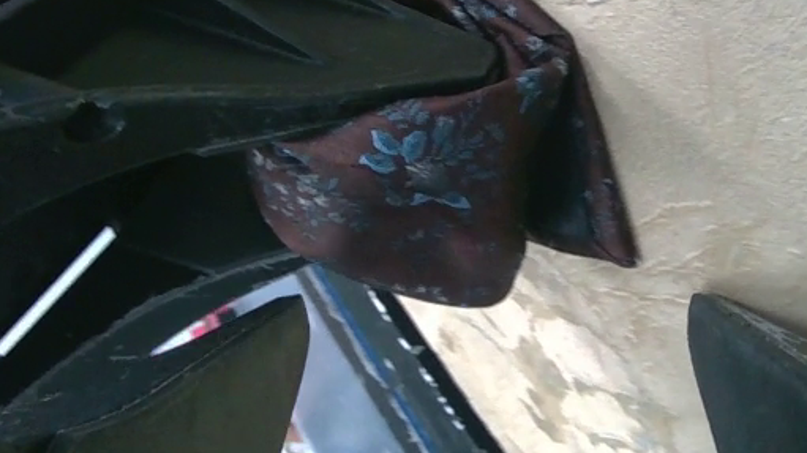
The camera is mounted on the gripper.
- What about the dark brown-black patterned fabric necktie at <431, 179>, within 1.9 in of the jaw tips? Return JSON.
- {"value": true}
